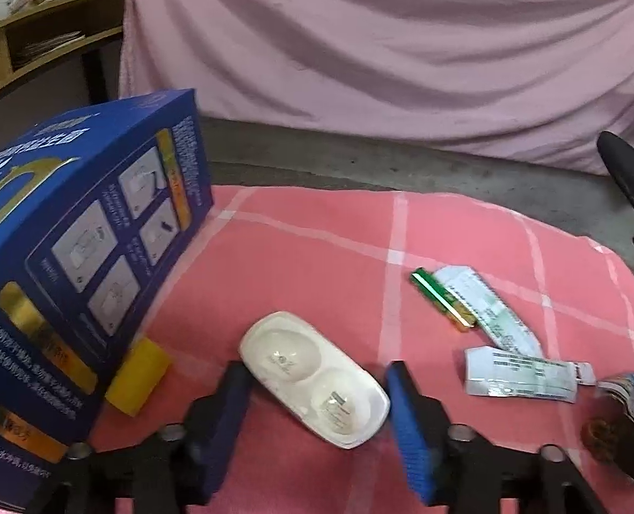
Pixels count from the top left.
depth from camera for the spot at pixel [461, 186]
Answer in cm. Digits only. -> 100.7
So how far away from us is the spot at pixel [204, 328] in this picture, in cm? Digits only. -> 12.7
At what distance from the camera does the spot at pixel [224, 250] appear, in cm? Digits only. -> 16.4
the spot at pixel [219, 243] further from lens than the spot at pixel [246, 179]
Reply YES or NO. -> NO
